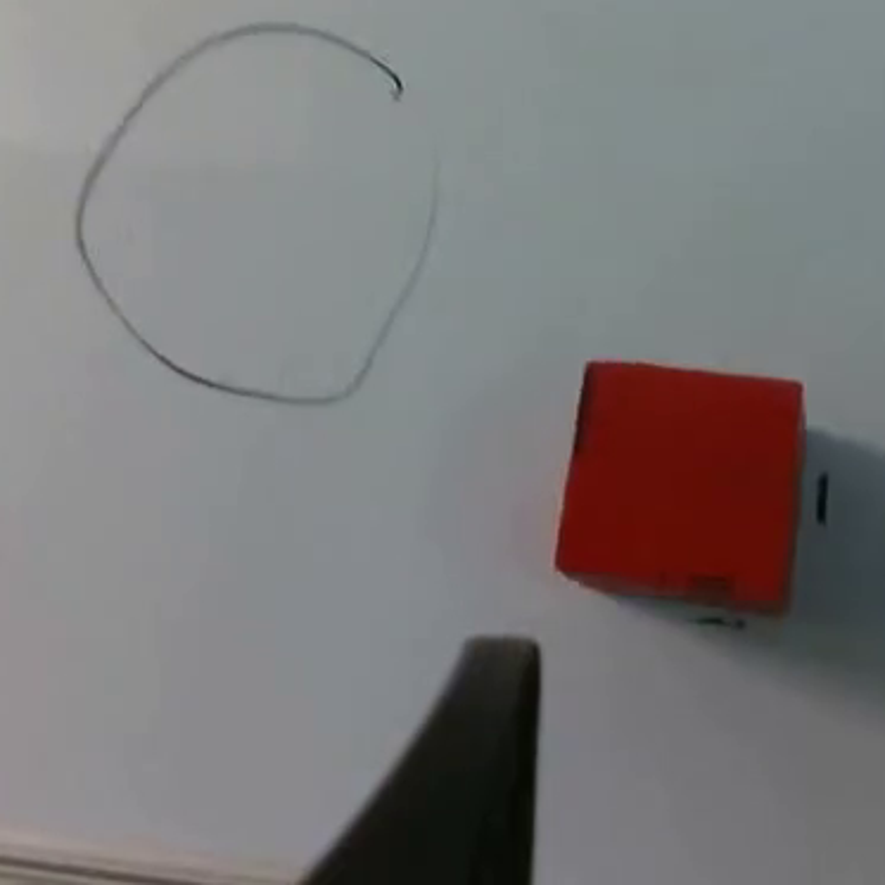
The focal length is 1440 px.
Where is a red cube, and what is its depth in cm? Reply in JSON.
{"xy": [679, 485], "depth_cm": 31.3}
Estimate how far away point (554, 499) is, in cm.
37.2
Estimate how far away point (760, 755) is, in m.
0.344
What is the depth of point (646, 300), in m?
0.385
